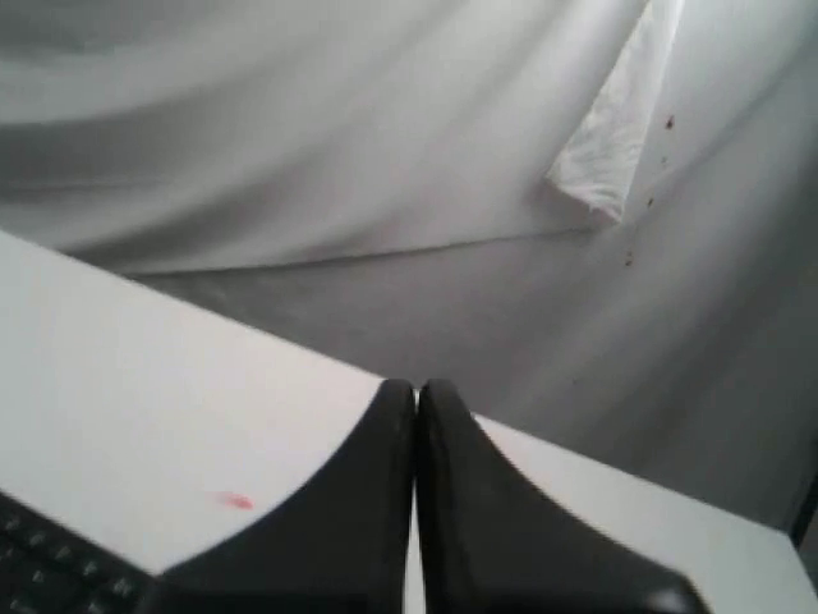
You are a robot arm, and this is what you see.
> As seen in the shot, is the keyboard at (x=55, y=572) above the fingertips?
No.
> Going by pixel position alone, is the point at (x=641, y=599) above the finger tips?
No.
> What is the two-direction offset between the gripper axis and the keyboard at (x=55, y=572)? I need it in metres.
Shift it 0.181 m to the left and 0.182 m down.
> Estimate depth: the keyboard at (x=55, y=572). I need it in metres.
About 0.328 m.
